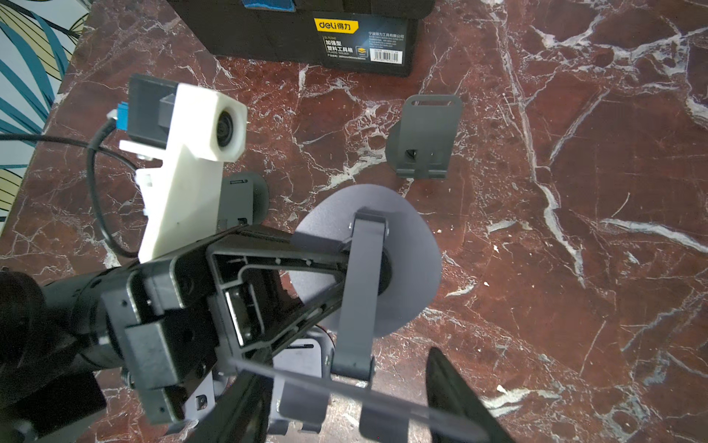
### Range to the hinged bar?
11.4 centimeters

### Give me the range from the camera to the open stand located at x=423, y=138.
27.0 centimeters

### How far away from the viewer does the grey phone stand located at x=413, y=249 sit?
13.7 centimeters

### how far apart the open stand located at x=423, y=138 and the hinged bar located at x=360, y=292
20.7 centimeters

